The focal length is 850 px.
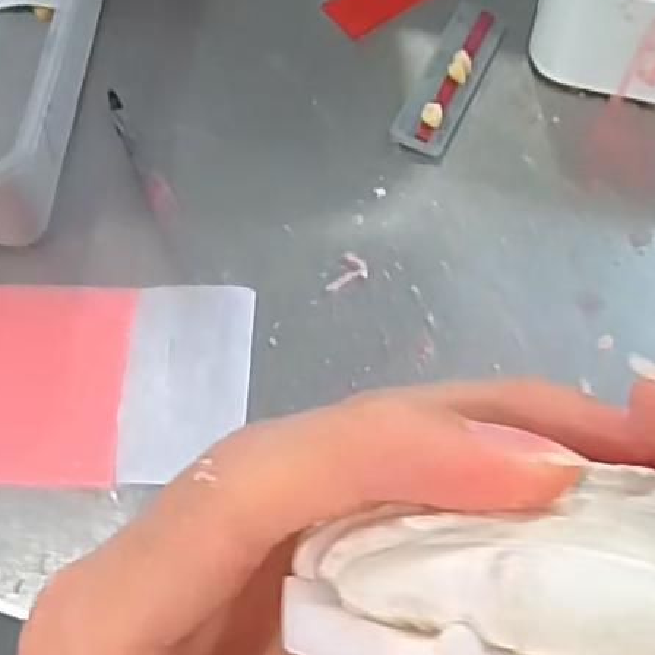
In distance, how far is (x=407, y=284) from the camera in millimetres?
322

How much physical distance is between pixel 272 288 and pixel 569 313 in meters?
0.110

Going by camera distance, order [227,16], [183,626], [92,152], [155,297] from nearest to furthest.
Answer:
[183,626]
[155,297]
[92,152]
[227,16]

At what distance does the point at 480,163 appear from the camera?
346mm

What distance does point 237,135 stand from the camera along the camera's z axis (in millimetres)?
356

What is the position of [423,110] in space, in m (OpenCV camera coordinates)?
(0.039, -0.089, 0.347)

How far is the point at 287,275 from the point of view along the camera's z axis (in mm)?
324

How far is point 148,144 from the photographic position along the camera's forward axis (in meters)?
0.351

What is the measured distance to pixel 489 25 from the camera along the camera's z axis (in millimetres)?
375

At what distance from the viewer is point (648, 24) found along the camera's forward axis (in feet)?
1.065

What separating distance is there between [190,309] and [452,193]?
0.114 metres

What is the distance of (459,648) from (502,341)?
9.00 inches

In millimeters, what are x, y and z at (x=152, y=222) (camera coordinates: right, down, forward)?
(-69, -41, 333)

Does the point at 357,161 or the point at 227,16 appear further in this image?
the point at 227,16

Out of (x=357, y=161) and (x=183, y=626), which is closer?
(x=183, y=626)

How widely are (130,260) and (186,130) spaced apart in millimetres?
68

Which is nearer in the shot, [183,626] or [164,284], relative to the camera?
[183,626]

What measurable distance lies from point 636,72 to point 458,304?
12.6cm

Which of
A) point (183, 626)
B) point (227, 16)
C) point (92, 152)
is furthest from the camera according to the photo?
point (227, 16)

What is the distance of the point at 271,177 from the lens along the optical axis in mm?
346

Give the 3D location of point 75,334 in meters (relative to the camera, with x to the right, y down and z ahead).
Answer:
(-0.093, 0.002, 0.313)

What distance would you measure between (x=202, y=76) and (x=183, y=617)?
29.6cm

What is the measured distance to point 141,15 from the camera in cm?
39.0
